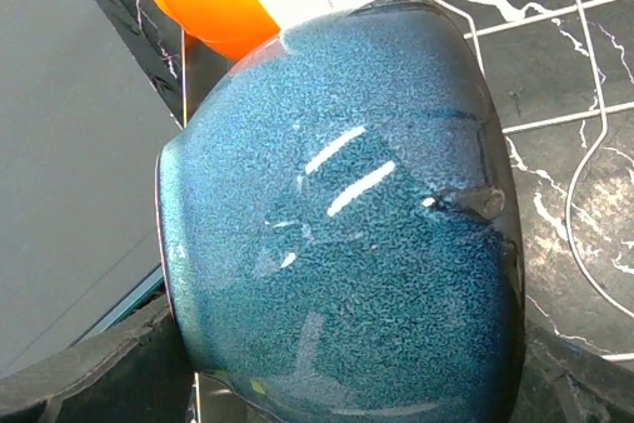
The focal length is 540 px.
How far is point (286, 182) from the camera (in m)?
0.100
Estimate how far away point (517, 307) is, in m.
0.102
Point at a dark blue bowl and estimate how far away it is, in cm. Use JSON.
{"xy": [338, 199], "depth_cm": 9.7}
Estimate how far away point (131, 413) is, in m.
0.099
